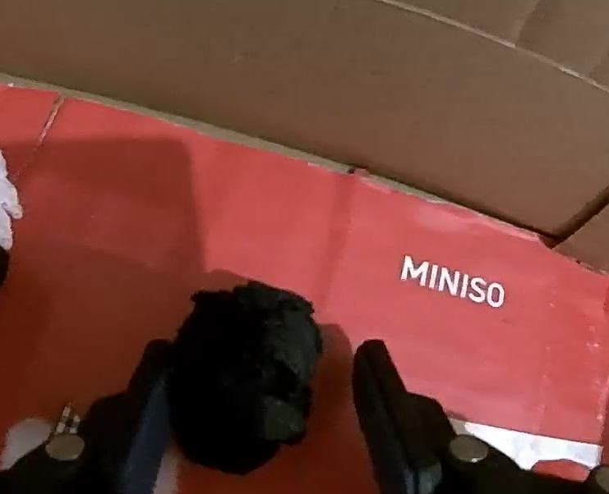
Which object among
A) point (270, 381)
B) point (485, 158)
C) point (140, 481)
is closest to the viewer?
point (140, 481)

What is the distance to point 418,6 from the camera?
9.2cm

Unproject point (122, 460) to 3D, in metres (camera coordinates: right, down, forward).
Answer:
(-0.030, 0.037, 0.077)

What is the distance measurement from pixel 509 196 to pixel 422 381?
59 millimetres

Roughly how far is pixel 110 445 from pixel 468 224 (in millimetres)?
120

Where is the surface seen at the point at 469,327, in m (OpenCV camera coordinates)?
(0.050, 0.024, 0.144)

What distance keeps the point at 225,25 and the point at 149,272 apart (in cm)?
7.0

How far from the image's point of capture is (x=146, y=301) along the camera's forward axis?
0.134 m

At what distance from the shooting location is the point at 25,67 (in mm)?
146

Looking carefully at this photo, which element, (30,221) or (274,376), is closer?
(274,376)

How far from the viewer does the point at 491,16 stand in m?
0.088

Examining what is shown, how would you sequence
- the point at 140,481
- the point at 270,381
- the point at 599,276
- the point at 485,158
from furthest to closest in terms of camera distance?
1. the point at 599,276
2. the point at 485,158
3. the point at 270,381
4. the point at 140,481

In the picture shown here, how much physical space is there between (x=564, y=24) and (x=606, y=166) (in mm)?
47

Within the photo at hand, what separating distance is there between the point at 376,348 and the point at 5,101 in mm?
146

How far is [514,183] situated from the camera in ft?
0.441

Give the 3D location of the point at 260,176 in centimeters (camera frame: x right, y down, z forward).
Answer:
(-1.3, -2.1, 15.1)

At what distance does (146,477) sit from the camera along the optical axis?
87 millimetres

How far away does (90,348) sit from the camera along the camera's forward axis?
127mm

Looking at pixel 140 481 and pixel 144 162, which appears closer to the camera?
pixel 140 481

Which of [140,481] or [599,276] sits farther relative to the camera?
[599,276]

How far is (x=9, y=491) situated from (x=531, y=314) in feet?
0.482

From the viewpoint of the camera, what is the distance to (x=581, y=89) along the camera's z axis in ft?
0.315

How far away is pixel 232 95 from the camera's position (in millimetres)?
136
